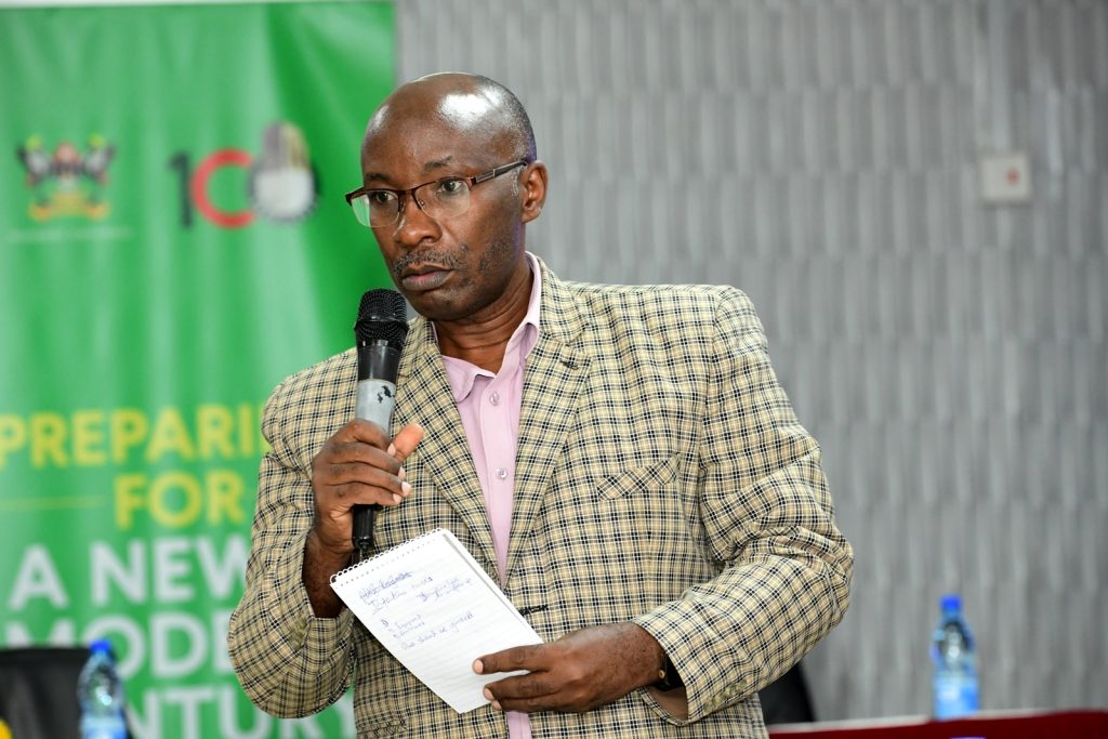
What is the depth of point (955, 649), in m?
7.176
